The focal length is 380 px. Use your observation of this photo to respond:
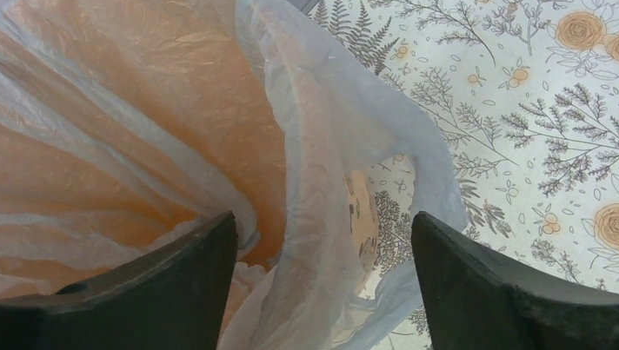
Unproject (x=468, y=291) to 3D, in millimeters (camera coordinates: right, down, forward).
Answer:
(39, 28, 90)

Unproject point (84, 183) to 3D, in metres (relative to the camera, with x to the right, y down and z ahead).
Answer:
(-0.152, 0.006, 0.260)

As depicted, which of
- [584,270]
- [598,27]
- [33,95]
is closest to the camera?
[33,95]

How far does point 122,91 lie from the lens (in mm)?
243

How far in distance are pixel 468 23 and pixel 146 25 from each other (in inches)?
12.00

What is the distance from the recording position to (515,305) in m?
0.07

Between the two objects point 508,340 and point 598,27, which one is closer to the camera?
point 508,340

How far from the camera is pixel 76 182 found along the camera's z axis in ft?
0.84

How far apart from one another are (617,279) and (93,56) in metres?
0.41

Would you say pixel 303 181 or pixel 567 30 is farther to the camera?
pixel 567 30

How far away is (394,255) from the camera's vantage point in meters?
0.35

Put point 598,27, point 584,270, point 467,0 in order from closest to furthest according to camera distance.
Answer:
point 584,270
point 598,27
point 467,0

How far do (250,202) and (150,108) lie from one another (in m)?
0.11

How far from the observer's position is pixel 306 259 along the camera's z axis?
4.72 inches

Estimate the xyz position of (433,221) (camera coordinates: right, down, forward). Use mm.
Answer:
(42, 16, 125)

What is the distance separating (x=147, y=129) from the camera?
260 mm

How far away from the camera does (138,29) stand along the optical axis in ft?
0.72

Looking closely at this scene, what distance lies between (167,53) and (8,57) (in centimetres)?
8.3

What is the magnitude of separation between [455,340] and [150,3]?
0.710 feet

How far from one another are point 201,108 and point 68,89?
3.04 inches

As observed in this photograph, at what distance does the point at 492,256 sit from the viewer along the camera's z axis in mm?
95

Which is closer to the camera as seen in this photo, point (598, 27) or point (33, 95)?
point (33, 95)

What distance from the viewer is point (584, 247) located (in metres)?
0.30
